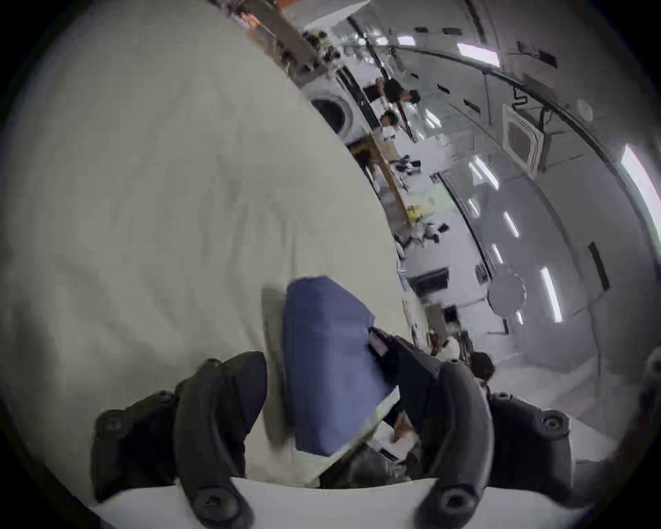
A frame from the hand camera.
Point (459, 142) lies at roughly 495.2 centimeters from the camera.
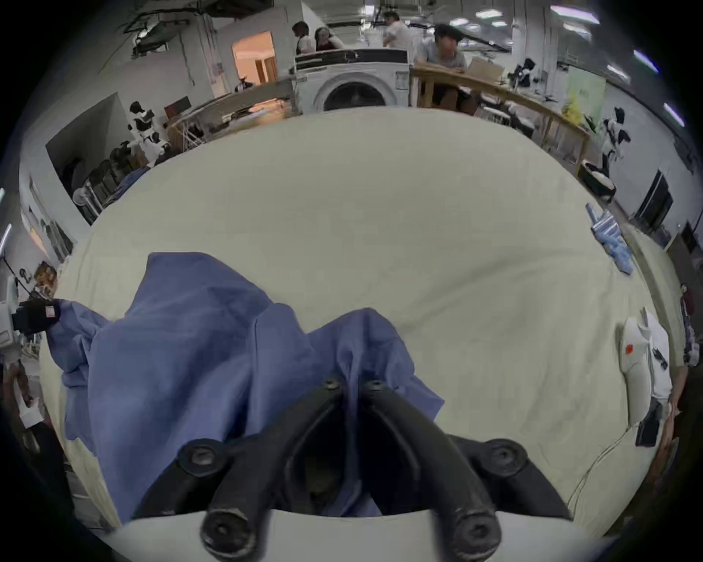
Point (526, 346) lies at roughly 11.8 centimeters from the camera.
